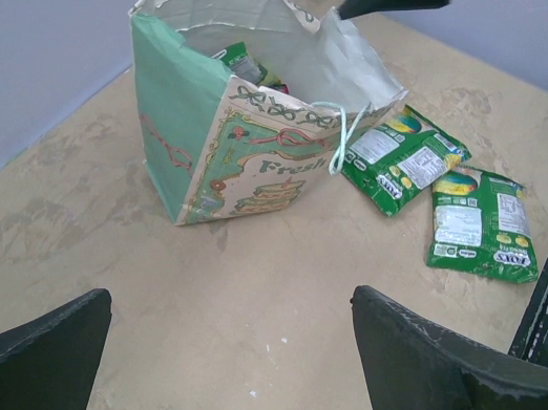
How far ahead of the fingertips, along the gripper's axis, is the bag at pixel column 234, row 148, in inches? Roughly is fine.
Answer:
10 in
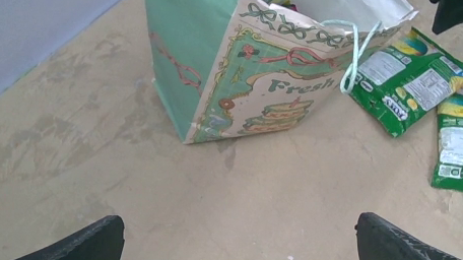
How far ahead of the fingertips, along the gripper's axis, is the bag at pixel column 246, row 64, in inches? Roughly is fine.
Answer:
10 in
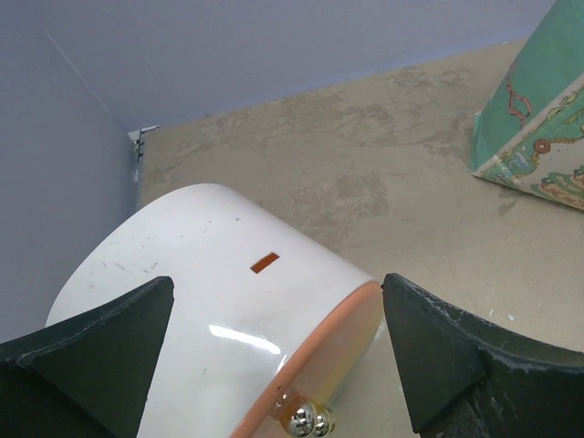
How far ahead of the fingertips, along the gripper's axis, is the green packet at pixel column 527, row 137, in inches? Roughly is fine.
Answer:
11 in
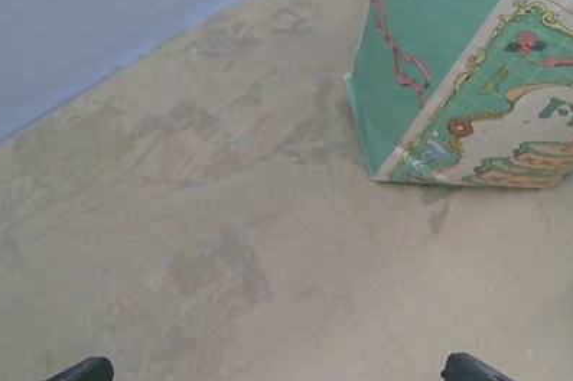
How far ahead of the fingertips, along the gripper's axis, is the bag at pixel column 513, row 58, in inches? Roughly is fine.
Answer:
9 in
